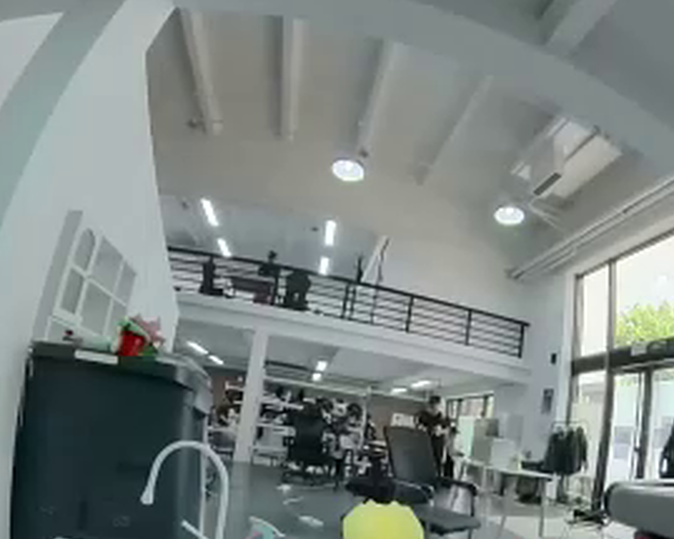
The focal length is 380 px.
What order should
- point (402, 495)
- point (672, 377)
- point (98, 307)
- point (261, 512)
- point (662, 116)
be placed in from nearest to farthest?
1. point (662, 116)
2. point (402, 495)
3. point (98, 307)
4. point (261, 512)
5. point (672, 377)

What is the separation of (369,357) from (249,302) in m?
2.208

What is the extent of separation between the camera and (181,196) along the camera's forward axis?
21.228 ft

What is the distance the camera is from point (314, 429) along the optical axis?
4.976m

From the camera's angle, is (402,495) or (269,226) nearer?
(402,495)

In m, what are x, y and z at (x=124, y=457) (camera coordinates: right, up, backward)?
(-0.628, -0.489, -0.928)

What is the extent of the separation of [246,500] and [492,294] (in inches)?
215.89

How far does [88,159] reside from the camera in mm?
2282

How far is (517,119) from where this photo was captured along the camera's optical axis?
5.190 meters

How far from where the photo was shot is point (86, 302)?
2.282 metres

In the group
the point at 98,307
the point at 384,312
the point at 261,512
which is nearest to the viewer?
the point at 98,307

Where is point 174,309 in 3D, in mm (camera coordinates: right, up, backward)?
(-1960, -403, -4502)

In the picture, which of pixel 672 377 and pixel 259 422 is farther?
pixel 259 422

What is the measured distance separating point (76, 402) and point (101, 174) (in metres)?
2.007

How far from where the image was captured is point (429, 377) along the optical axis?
20.769 ft

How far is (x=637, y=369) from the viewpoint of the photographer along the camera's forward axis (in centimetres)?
418.3

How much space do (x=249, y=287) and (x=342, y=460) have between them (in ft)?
11.194

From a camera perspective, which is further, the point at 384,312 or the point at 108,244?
the point at 384,312

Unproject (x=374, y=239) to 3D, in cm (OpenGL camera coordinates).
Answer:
(65.3, 54.1, -691.1)

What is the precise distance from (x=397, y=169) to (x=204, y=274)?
12.333 ft

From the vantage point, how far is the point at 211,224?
6811 mm

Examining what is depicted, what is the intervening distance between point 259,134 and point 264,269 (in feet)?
7.725

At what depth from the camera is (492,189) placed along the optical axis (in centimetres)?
650.6
